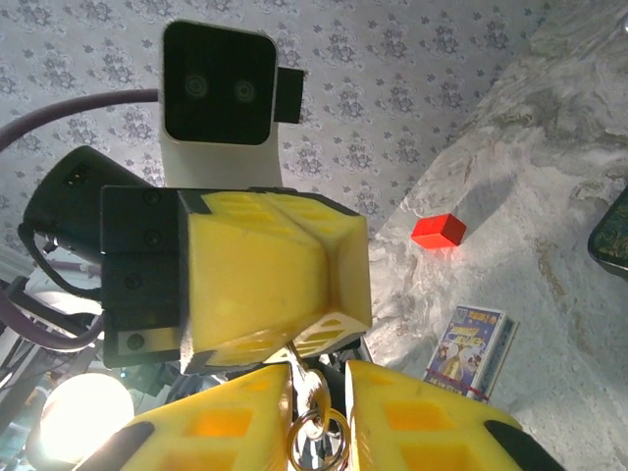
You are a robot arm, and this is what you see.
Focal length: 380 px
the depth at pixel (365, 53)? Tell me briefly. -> About 614 mm.
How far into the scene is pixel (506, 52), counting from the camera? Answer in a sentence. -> It's roughly 635 mm from the lens.
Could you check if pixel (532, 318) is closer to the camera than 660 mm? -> Yes.
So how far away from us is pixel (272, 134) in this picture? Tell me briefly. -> Roughly 160 mm from the viewpoint.
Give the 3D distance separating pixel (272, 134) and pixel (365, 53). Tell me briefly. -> Around 528 mm.
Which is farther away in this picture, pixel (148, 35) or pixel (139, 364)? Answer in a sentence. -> It would be pixel (148, 35).
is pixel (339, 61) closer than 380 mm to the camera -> No.
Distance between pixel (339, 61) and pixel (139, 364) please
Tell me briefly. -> Around 584 mm.
